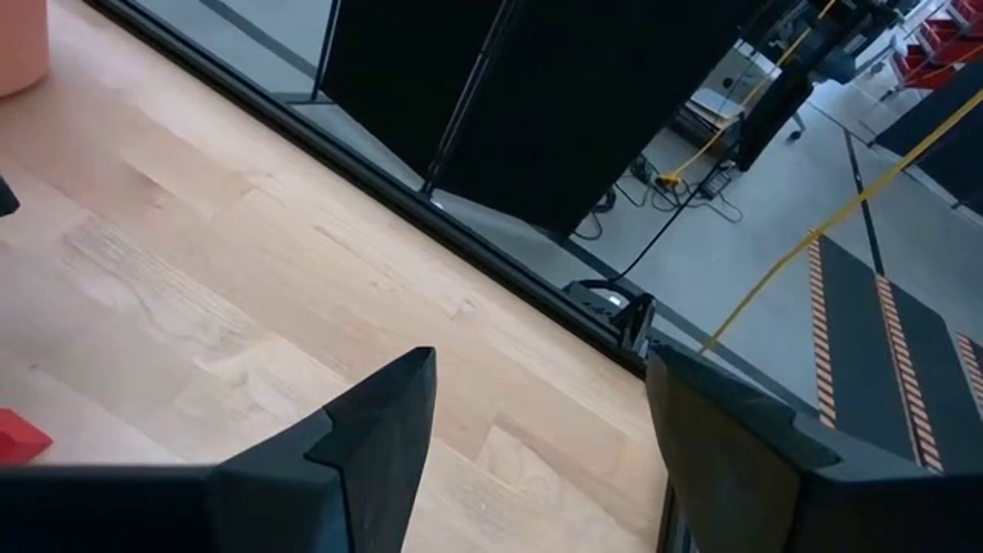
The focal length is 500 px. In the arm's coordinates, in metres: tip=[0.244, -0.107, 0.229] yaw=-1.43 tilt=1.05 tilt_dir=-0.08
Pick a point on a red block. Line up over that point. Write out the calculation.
Red block: at (25, 440)
Where the gripper would land: (362, 545)
Offset right in the image ≈ -0.176 m
Offset up in the image ≈ 0.032 m
Image right, in the arm's axes = (cos(yaw), sin(yaw)) = (cos(-1.43), sin(-1.43)) = (0.140, -0.990)
Image up, in the arm's axes = (-sin(yaw), cos(yaw)) = (0.990, 0.140)
Move = offset right × image right + offset up × image up = -0.176 × (0.140, -0.990) + 0.032 × (0.990, 0.140) = (0.007, 0.179) m
New position = tip + move = (0.244, -0.107) + (0.007, 0.179) = (0.251, 0.072) m
Distance to move = √(0.007² + 0.179²) = 0.179 m
Lined up already (within 0.02 m)? 0.179 ≥ 0.02, so no
